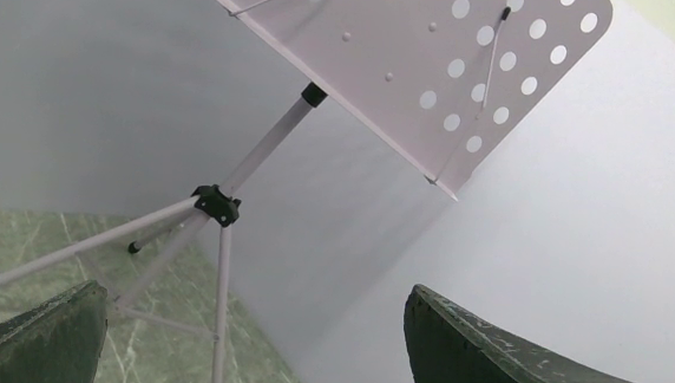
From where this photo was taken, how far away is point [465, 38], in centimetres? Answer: It's 57.0 centimetres away.
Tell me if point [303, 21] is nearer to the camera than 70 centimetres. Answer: yes
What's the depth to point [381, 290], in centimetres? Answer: About 98.4 centimetres from the camera.
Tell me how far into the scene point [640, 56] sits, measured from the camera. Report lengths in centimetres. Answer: Point [640, 56] sits about 93.6 centimetres away.
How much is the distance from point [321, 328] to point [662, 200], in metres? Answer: Straight line: 0.627 metres.
